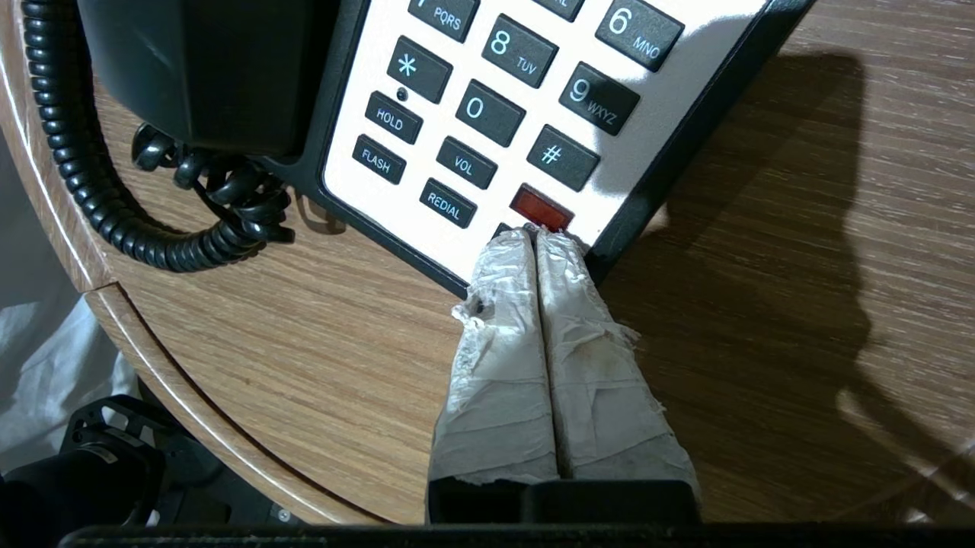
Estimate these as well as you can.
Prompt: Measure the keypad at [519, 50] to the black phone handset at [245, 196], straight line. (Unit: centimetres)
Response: Around 9.6 centimetres.

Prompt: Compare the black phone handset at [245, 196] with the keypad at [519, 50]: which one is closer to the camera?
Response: The keypad is nearer.

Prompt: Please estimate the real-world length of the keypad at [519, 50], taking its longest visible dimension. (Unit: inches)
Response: That's around 0.5 inches.

